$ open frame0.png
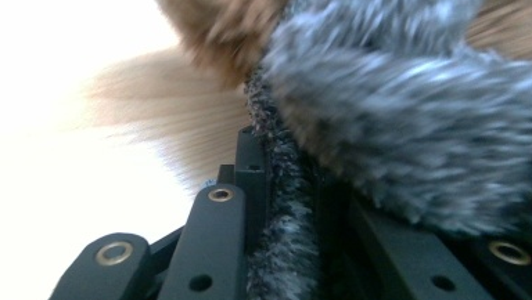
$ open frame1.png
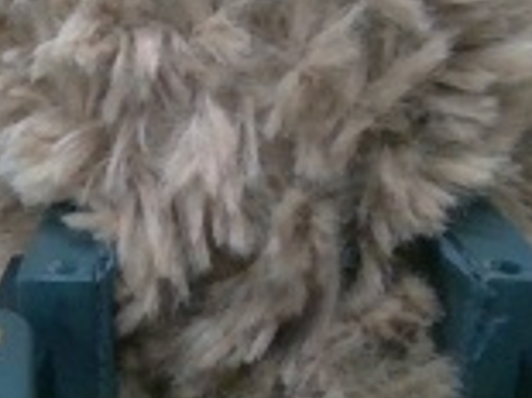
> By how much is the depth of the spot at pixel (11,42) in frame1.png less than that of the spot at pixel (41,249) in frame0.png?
3.1 centimeters.
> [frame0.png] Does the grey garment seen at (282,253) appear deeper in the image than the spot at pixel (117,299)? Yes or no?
Yes.
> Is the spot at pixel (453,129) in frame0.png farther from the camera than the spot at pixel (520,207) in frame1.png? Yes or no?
No.
